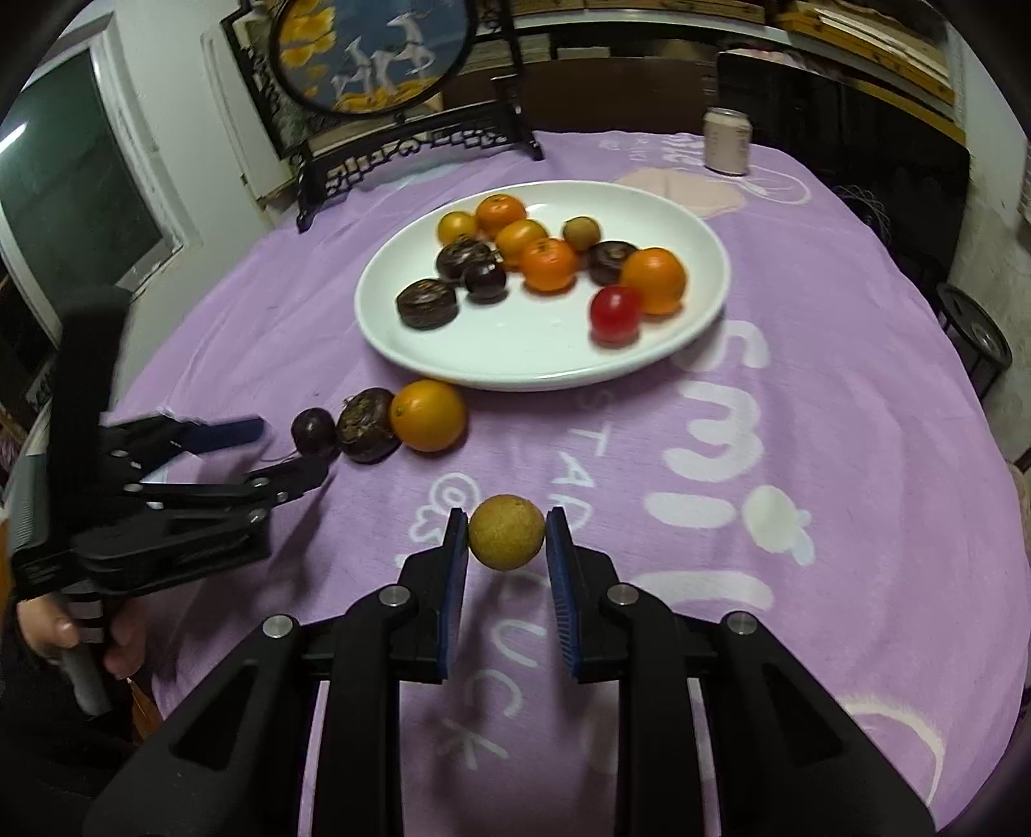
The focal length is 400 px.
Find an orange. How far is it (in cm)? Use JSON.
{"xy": [427, 411], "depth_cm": 18.1}
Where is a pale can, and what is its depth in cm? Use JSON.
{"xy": [728, 129], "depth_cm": 33.9}
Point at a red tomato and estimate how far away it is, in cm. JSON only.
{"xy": [613, 306], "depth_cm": 20.1}
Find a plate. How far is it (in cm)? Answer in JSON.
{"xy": [528, 341], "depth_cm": 23.3}
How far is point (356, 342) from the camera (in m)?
0.274
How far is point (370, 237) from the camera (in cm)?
39.6
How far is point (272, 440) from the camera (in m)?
0.227
